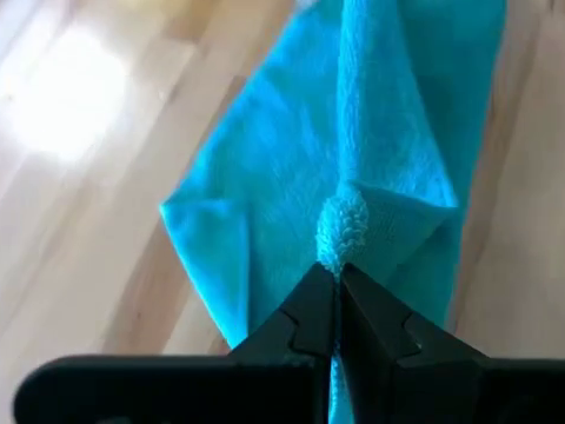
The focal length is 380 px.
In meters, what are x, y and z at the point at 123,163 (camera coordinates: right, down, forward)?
(-0.110, -0.034, 0.271)

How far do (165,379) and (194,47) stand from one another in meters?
0.297

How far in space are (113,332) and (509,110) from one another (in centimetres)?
26.7

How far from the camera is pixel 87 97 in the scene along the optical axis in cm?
30.2

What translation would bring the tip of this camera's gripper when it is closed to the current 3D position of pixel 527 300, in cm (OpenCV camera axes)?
(10.4, 2.4, 7.1)

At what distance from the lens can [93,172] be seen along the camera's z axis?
27.5cm

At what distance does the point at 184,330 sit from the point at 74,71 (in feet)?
0.763

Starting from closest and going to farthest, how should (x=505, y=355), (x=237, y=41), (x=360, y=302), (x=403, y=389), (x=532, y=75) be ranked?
(x=403, y=389), (x=360, y=302), (x=505, y=355), (x=532, y=75), (x=237, y=41)

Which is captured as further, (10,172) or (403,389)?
(10,172)

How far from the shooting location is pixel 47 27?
34.2 centimetres

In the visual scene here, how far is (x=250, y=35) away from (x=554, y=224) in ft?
0.766

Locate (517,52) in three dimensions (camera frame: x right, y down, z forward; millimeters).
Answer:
(145, -98, 225)

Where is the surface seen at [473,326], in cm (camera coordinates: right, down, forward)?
(9.5, 5.7, 18.2)

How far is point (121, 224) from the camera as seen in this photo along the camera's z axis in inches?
10.01

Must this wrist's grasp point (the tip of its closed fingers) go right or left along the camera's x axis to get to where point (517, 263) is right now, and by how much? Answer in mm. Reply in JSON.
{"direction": "right", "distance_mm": 103}

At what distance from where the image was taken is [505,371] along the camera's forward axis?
34 mm

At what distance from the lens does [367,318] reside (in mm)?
72

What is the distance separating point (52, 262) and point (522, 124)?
0.304m

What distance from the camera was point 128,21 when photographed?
320 mm

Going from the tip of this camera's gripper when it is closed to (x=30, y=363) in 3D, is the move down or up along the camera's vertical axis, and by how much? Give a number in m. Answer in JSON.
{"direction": "down", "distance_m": 0.071}

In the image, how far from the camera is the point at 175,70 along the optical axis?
0.948 feet

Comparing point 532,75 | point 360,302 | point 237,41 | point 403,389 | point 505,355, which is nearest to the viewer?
point 403,389

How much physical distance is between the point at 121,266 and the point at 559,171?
261mm

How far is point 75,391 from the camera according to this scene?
0.117ft

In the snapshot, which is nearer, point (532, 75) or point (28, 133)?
point (532, 75)

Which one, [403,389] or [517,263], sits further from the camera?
[517,263]

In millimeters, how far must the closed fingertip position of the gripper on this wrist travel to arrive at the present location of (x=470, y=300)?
113
